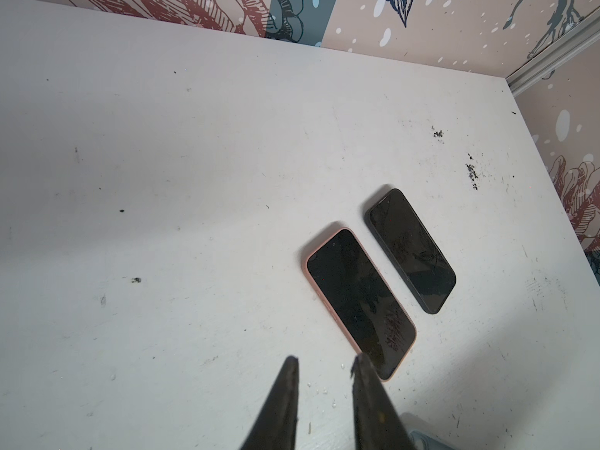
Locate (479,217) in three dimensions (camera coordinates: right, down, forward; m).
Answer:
(0.302, -0.012, 0.407)

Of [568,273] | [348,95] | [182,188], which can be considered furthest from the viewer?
[568,273]

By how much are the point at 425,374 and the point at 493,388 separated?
0.119 meters

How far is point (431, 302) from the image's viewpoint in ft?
1.036

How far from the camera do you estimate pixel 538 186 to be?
505mm

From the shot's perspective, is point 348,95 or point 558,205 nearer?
point 348,95

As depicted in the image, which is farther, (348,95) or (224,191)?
(348,95)

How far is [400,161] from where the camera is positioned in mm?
374

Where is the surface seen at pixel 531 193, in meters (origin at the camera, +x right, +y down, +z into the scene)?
(0.479, -0.060, 0.488)

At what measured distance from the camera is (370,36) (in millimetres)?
401

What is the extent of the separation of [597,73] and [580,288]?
423 millimetres

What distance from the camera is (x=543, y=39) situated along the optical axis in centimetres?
50.1

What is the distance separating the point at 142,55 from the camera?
28.0 cm

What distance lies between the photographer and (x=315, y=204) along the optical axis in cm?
30.3

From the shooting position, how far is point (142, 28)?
0.287m

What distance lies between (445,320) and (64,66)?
478 millimetres

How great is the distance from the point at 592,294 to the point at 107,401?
776 mm

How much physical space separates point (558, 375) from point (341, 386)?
38.7 cm

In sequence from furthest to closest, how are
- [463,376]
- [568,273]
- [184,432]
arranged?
1. [568,273]
2. [463,376]
3. [184,432]

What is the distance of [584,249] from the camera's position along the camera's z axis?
1.789 ft

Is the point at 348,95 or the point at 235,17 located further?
the point at 348,95

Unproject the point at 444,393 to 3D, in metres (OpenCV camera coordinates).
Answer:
(0.173, 0.186, 0.297)

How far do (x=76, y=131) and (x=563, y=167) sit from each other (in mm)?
876
